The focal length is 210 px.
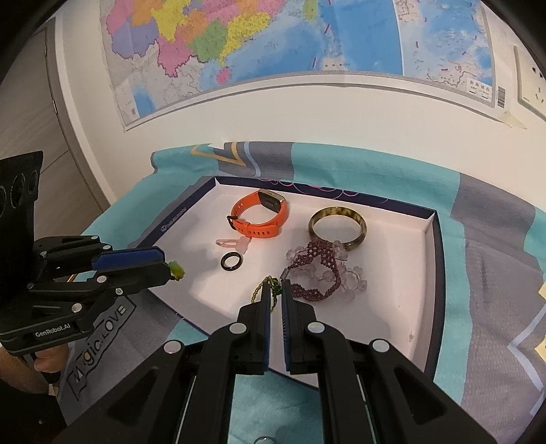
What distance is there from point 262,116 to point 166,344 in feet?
1.103

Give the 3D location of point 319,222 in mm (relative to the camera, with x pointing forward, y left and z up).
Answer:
(227, -51, 15)

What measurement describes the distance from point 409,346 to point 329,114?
286 millimetres

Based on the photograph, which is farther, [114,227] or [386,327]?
[114,227]

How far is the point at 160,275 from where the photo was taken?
12.6 centimetres

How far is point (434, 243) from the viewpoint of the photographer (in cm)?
15.7

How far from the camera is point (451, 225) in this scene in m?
0.177

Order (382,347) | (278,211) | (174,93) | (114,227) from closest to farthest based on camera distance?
(382,347) → (278,211) → (114,227) → (174,93)

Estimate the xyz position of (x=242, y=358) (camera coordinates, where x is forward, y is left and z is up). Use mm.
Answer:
(67, 12, -45)

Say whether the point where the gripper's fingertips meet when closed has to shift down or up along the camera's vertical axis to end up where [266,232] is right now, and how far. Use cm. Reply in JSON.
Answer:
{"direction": "up", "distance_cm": 4.0}

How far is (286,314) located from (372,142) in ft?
0.856

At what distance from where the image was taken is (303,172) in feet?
1.021

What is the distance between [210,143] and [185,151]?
0.072 meters

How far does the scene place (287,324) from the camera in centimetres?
8.4

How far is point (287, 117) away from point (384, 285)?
0.267 metres

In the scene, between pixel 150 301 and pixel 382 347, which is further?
pixel 150 301

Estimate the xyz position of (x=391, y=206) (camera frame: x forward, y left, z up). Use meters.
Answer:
(0.194, -0.123, 0.032)

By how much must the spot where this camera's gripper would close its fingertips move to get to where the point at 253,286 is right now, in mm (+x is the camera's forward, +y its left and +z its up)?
(56, 20, -8)

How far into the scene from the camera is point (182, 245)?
0.789 feet

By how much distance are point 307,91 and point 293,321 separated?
0.946 feet

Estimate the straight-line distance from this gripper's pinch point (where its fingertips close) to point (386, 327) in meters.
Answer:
0.092

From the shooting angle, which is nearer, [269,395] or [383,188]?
[269,395]

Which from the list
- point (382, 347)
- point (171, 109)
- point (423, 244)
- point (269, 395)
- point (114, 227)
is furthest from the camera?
point (171, 109)

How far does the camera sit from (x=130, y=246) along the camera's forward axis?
0.262 meters

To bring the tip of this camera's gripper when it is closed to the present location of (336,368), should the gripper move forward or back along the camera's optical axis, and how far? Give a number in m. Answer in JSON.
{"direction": "back", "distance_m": 0.073}

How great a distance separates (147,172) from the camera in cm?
62.4

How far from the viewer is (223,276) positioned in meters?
0.198
